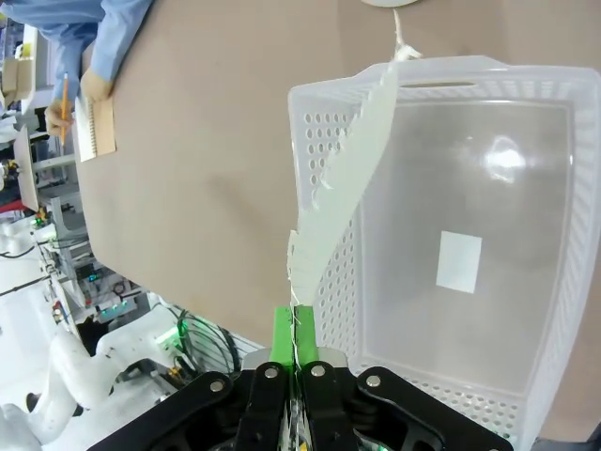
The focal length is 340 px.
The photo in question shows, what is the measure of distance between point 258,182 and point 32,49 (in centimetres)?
187.3

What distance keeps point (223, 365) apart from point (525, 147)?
0.875 meters

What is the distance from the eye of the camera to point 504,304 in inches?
9.80

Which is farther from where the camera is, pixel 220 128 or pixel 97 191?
pixel 97 191

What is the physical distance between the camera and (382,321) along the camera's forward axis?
13.09 inches

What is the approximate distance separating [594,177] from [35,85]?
2109 mm

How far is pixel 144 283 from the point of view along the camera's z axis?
702 mm

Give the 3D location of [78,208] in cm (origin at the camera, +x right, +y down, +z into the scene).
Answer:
(-181.7, -21.0, 237.1)

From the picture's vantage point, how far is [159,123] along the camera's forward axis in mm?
494

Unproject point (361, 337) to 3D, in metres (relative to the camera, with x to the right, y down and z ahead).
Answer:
(0.064, 0.111, 0.351)

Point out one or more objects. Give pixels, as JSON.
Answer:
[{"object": "sheet", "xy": [349, 169]}]

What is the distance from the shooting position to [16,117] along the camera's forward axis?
2524mm

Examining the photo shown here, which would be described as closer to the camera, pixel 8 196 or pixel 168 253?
pixel 168 253

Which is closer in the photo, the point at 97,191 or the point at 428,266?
the point at 428,266

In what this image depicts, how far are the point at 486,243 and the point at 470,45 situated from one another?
0.518 feet

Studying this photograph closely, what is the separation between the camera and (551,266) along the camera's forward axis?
0.711 ft

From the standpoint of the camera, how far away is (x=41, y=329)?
1.991 meters

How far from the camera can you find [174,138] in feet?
1.569
